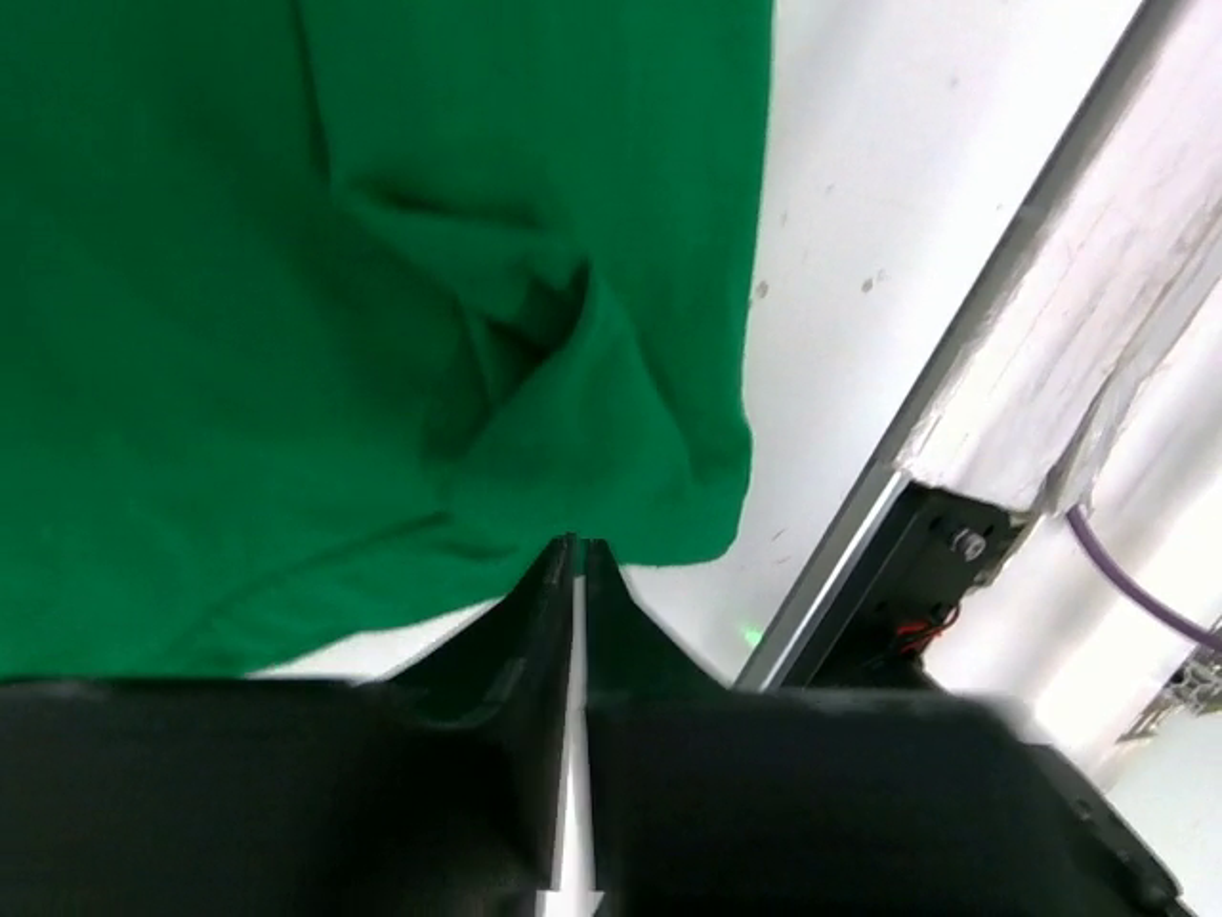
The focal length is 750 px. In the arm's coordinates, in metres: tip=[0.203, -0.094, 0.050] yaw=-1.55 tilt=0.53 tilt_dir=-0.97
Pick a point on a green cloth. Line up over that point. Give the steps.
Green cloth: pixel (379, 277)
Going straight down, the gripper lands at: (535, 487)
Offset right in the image ≈ -0.023 m
Offset up in the image ≈ 0.045 m
Image right, in the arm's axes = (cos(yaw), sin(yaw)) = (cos(-1.55), sin(-1.55)) = (0.021, -1.000)
Image up, in the arm's axes = (-sin(yaw), cos(yaw)) = (1.000, 0.021)
Move = offset right × image right + offset up × image up = -0.023 × (0.021, -1.000) + 0.045 × (1.000, 0.021) = (0.045, 0.024) m
New position = tip + move = (0.203, -0.094) + (0.045, 0.024) = (0.248, -0.070) m
Length of the move = √(0.045² + 0.024²) = 0.051 m
Lined up to begin with (within 0.02 m)? 0.051 ≥ 0.02, so no
